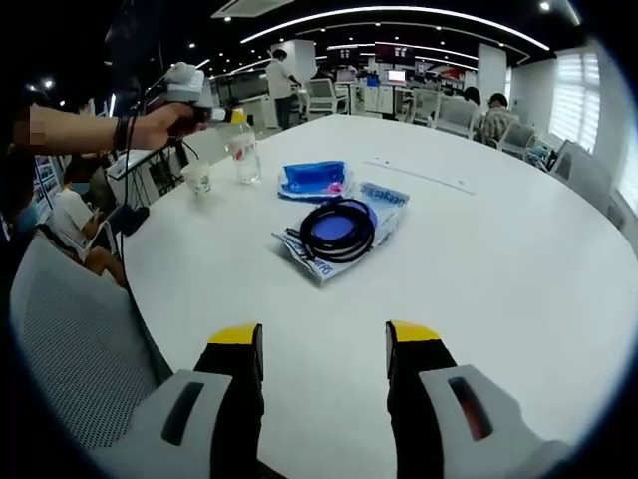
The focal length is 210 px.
1. Tell me the distance from the camera to the spot at pixel <396, 157>. Measure in cm.
roughly 53.1 cm
2. Give the depth of the spot at pixel <381, 273> relative to the camera. Measure in cm.
roughly 25.4 cm
3. What's the z-distance of the spot at pixel <326, 337> from the camera (cm)?
roughly 19.8 cm
4. So how far away from us is the spot at pixel <289, 284> in this picture (cm)?
roughly 25.2 cm
